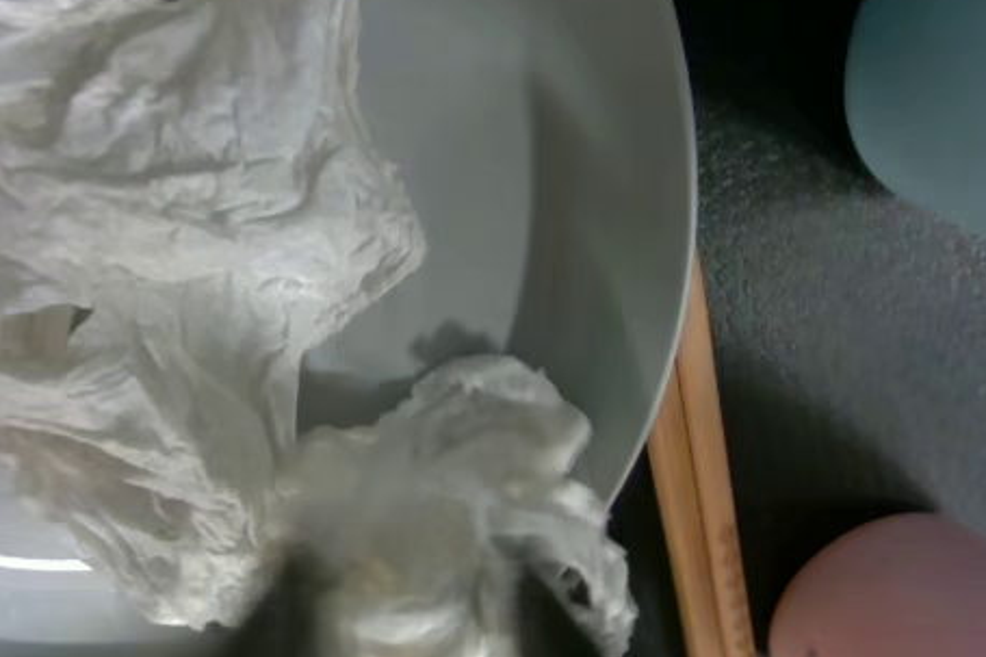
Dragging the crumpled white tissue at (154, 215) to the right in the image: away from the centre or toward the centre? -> Toward the centre
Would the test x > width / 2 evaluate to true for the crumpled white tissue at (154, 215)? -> No
